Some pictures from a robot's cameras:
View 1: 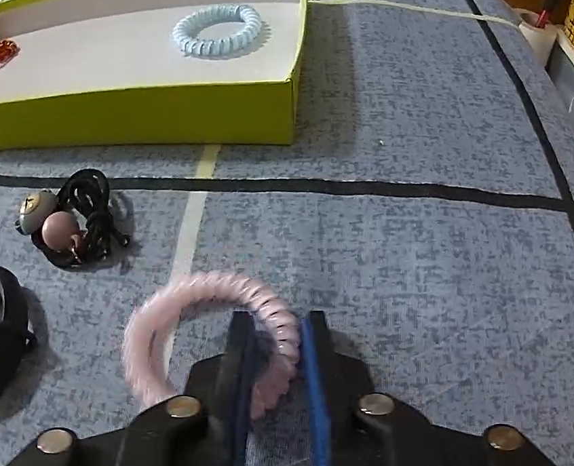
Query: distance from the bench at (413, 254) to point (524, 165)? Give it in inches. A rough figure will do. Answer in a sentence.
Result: Measured in 3D, the distance from the bench at (413, 254) to point (524, 165) is 3 inches.
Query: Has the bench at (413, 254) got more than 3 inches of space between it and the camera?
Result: yes
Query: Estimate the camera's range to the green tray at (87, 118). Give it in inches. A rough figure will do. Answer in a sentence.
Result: The image puts the green tray at (87, 118) at a depth of 6 inches.
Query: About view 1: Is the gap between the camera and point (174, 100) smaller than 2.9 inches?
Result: no
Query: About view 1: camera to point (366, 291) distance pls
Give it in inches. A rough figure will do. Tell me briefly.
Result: The depth of point (366, 291) is 5 inches.
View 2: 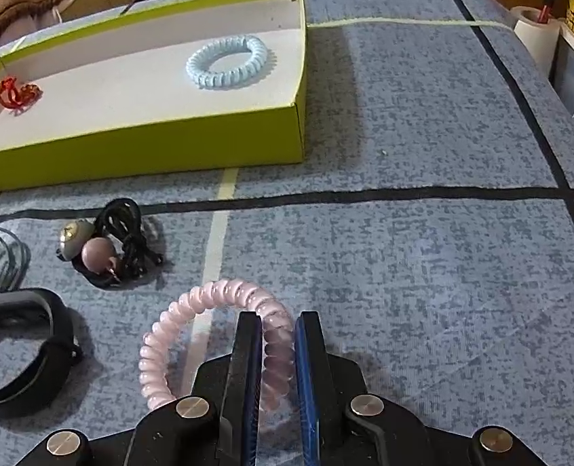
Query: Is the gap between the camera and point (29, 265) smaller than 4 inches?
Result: no
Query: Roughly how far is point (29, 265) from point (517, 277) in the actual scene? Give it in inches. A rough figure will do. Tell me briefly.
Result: The straight-line distance between point (29, 265) and point (517, 277) is 8 inches.
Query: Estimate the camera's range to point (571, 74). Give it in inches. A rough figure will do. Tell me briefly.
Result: Measured from the camera, point (571, 74) is 31 inches away.
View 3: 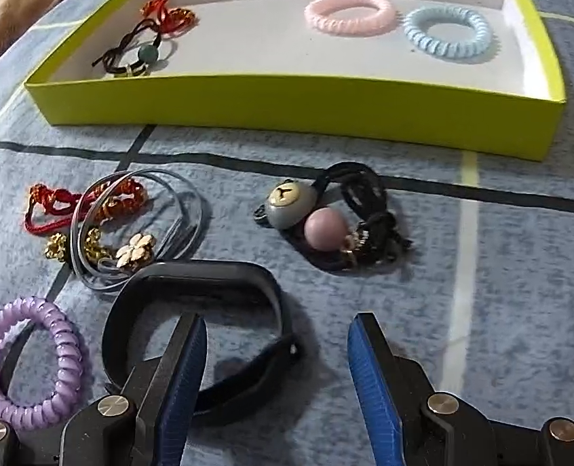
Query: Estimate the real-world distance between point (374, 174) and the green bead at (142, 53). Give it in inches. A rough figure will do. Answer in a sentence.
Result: The green bead at (142, 53) lies at a distance from point (374, 174) of about 7 inches.
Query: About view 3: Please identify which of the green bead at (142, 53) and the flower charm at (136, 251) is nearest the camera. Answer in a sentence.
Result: Between the green bead at (142, 53) and the flower charm at (136, 251), the one more in the foreground is the flower charm.
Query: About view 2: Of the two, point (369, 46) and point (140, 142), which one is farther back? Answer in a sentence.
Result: In terms of distance to the camera, between point (369, 46) and point (140, 142) the larger belongs to point (369, 46).
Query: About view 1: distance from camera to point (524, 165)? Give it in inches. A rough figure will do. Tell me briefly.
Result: The image puts point (524, 165) at a depth of 6 inches.
